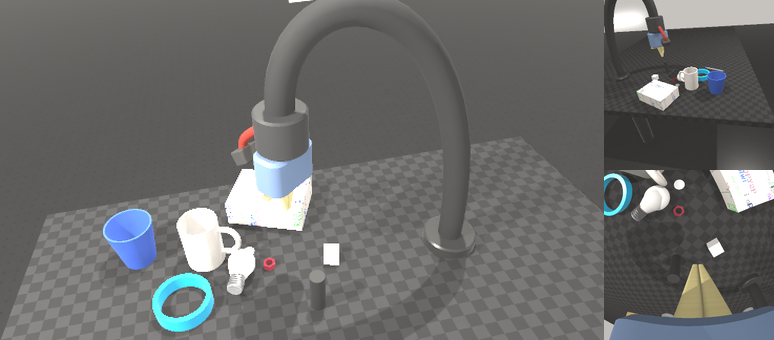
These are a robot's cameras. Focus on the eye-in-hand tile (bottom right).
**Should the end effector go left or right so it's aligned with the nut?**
left

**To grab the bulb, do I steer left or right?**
left

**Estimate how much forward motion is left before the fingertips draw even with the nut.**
12.8 centimetres

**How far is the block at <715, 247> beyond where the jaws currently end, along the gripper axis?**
11.1 centimetres

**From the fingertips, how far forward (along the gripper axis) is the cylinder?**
7.9 centimetres

